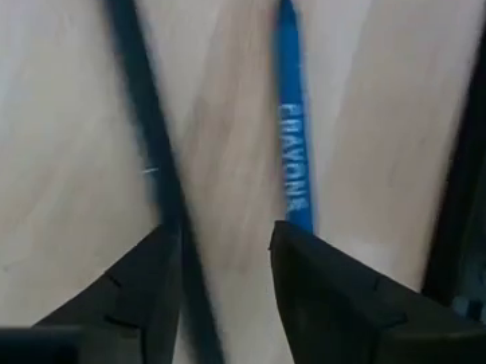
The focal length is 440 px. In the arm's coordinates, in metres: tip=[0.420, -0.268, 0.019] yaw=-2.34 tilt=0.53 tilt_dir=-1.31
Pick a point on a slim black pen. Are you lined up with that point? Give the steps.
Slim black pen: at (155, 152)
Spot straight below the gripper: (203, 241)
Offset right in the picture ≈ -0.014 m
Offset up in the picture ≈ 0.025 m
Picture right, in the arm's axes = (cos(yaw), sin(yaw)) = (cos(-2.34), sin(-2.34)) = (-0.696, -0.718)
Picture up, in the arm's axes = (-sin(yaw), cos(yaw)) = (0.718, -0.696)
Move = offset right × picture right + offset up × picture up = -0.014 × (-0.696, -0.718) + 0.025 × (0.718, -0.696) = (0.028, -0.007) m
Goal = tip + move = (0.420, -0.268) + (0.028, -0.007) = (0.448, -0.275) m
Length of the move = √(0.028² + (-0.007)²) = 0.029 m
Lined up (within 0.02 m)? 0.029 ≥ 0.02, so no
